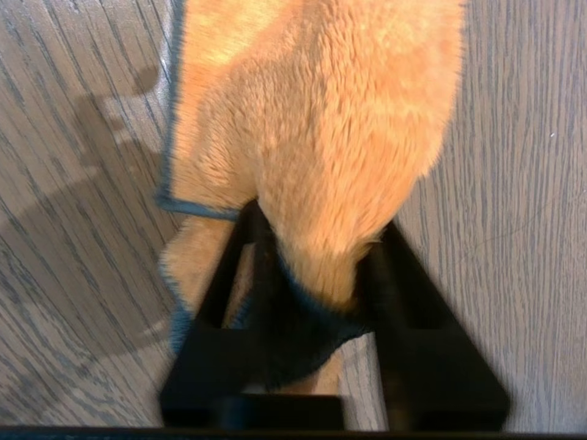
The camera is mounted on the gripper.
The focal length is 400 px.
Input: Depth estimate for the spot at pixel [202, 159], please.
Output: 6 in from the camera.
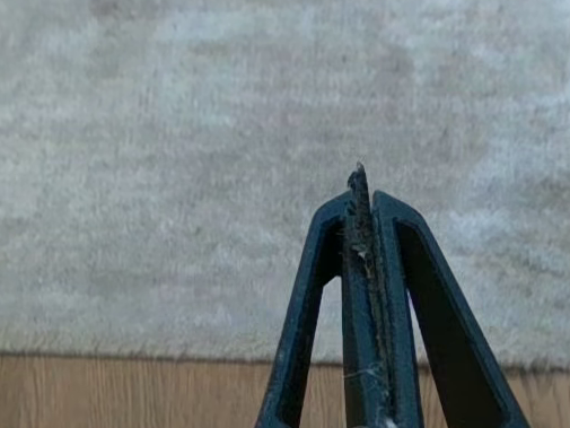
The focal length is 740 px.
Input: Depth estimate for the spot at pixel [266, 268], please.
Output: 25 in from the camera.
